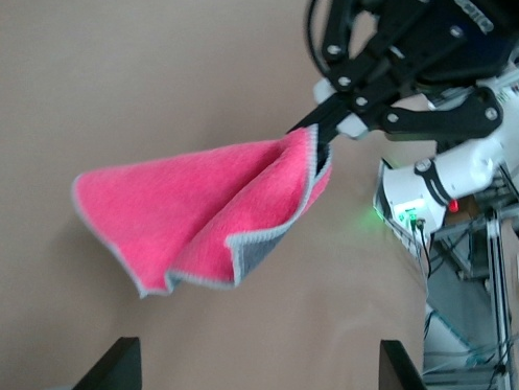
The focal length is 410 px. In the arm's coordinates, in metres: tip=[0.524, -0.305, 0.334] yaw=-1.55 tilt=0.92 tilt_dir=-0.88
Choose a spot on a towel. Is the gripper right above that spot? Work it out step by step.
Towel: pixel (198, 216)
Where the gripper would land: (21, 371)
Error right in the picture ≈ 0.039 m
Error up in the picture ≈ 0.102 m
Picture right, in the arm's axes = (cos(yaw), sin(yaw)) = (cos(-1.55), sin(-1.55)) = (0.021, -1.000)
Picture up, in the arm's axes = (-sin(yaw), cos(yaw)) = (1.000, 0.021)
Move = error right · picture right + error up · picture up = 0.039 · (0.021, -1.000) + 0.102 · (1.000, 0.021) = (0.103, -0.037) m
Goal = tip + move = (0.524, -0.305) + (0.103, -0.037) = (0.627, -0.342) m
Distance to move = √(0.103² + (-0.037)²) = 0.109 m
Lined up (within 0.02 m)? 0.109 ≥ 0.02, so no
